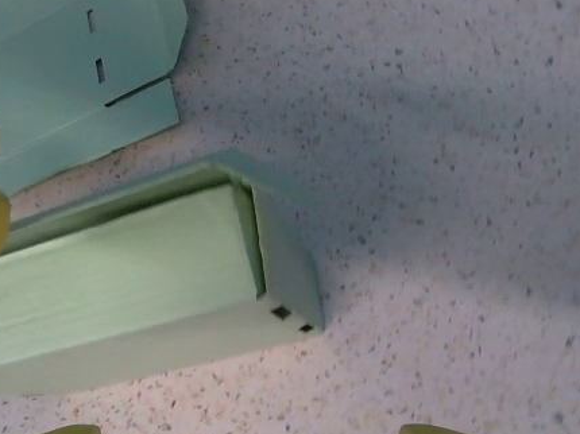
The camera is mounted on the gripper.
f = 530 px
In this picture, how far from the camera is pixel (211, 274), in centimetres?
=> 16.3
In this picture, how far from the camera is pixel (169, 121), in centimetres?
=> 30.3
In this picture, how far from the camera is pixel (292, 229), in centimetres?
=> 25.7
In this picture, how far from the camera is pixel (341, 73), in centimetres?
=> 29.7
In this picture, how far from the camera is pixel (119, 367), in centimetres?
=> 22.2
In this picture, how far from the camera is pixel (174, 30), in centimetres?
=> 33.4
